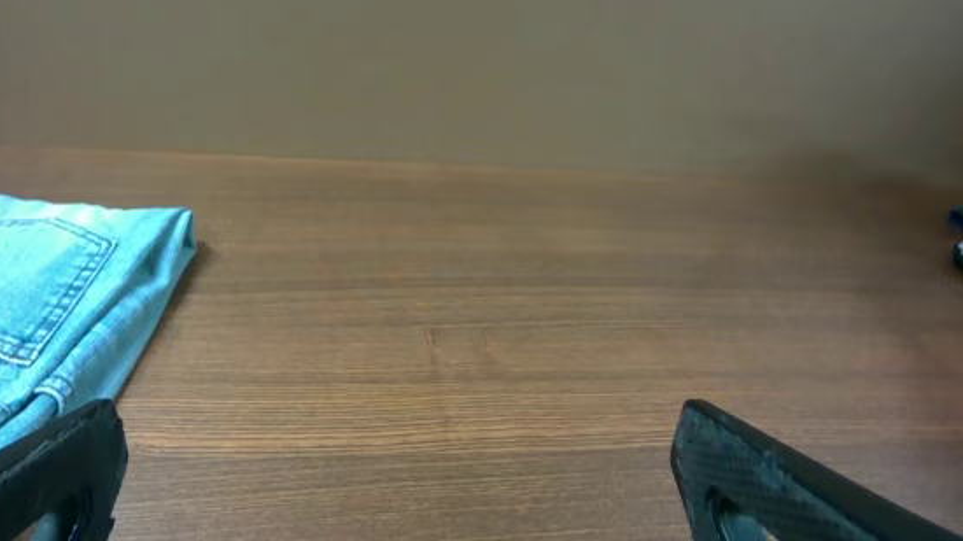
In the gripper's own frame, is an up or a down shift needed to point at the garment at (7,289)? Down
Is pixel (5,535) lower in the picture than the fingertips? Yes
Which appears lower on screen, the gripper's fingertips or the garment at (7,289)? The gripper's fingertips
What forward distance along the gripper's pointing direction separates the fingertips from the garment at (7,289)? 20.8 cm
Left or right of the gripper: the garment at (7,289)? Left
